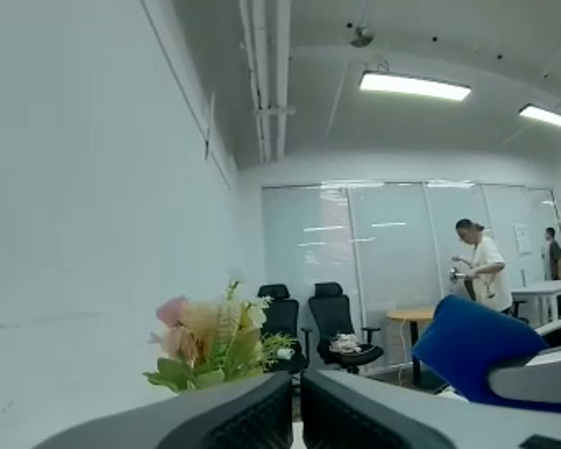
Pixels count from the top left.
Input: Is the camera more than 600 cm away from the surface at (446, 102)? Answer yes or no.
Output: No
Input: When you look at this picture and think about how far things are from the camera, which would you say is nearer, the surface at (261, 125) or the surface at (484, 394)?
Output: The surface at (484, 394)
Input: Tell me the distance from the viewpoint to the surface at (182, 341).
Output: 24 cm
